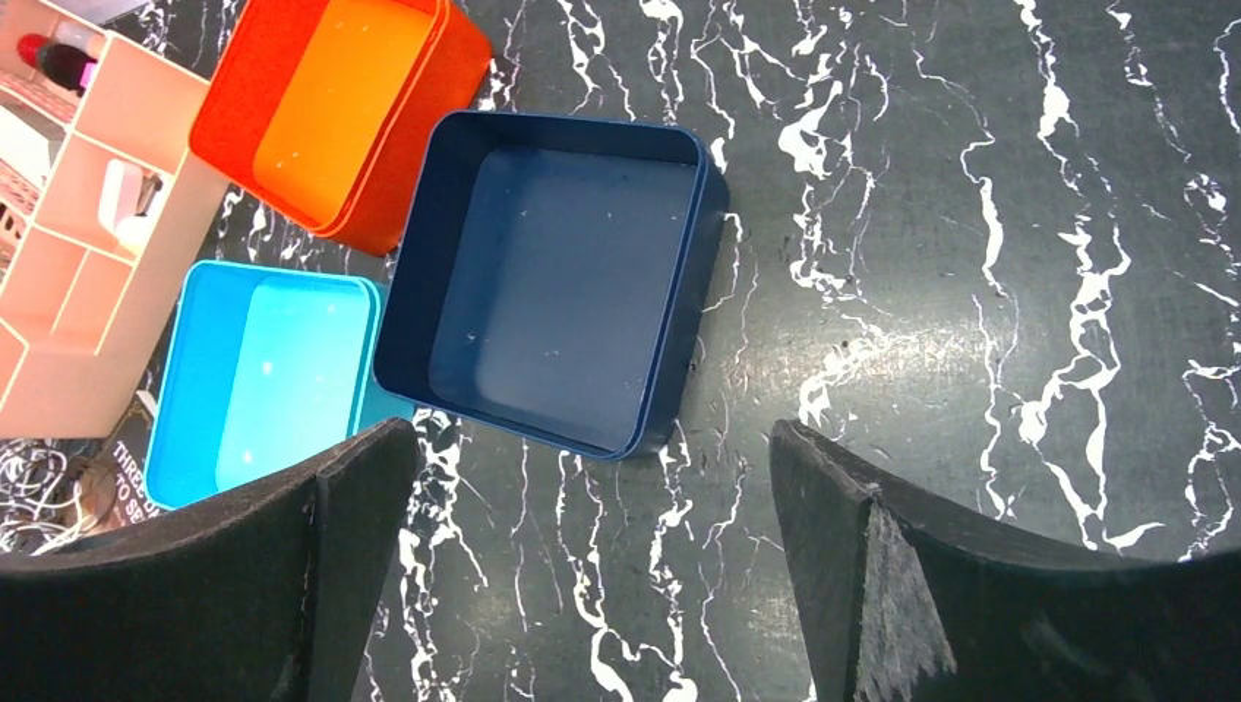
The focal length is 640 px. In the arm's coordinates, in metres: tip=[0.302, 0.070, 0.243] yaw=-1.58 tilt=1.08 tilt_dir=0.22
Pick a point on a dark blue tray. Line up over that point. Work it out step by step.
Dark blue tray: pixel (562, 242)
Where the gripper would land: (761, 445)
Error right in the image ≈ -0.123 m
Error up in the image ≈ 0.136 m
Image right, in the arm's axes = (cos(yaw), sin(yaw)) = (cos(-1.58), sin(-1.58)) = (-0.009, -1.000)
Image up, in the arm's axes = (-sin(yaw), cos(yaw)) = (1.000, -0.009)
Move = error right * image right + error up * image up = -0.123 * (-0.009, -1.000) + 0.136 * (1.000, -0.009) = (0.137, 0.122) m
Goal = tip + move = (0.302, 0.070) + (0.137, 0.122) = (0.439, 0.192) m
Length of the move = sqrt(0.137^2 + 0.122^2) = 0.183 m
Lined up before moving (within 0.02 m)? 0.183 >= 0.02, so no
